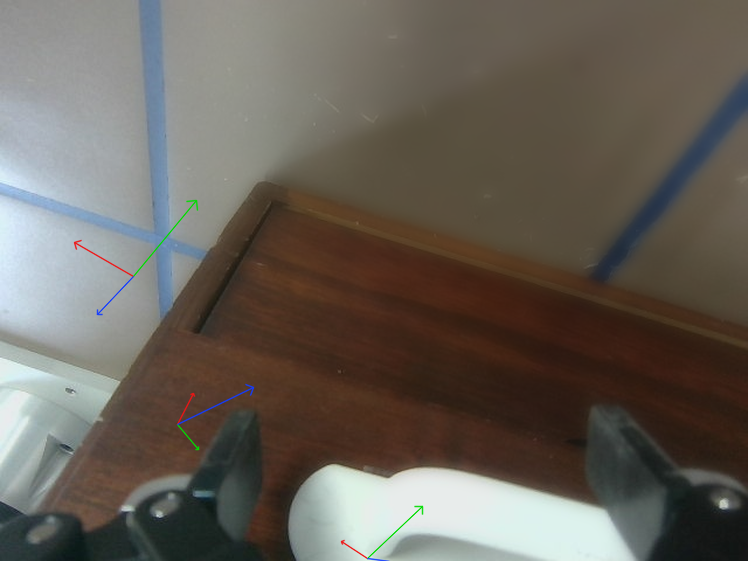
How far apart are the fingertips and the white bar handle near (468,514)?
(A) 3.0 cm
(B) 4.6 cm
(B) 4.6 cm

